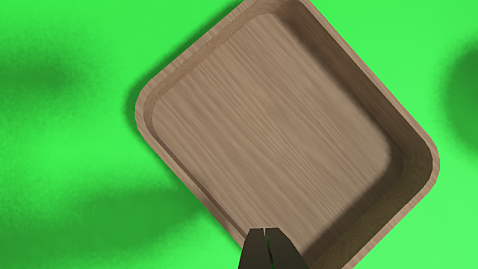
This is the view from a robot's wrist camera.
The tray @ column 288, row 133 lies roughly 8.6 centimeters from the fingertips.
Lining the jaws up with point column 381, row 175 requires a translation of 7.8 centimeters to the right and 0.1 centimeters up.
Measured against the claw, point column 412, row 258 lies right.
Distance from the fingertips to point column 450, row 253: 14.8 centimeters.
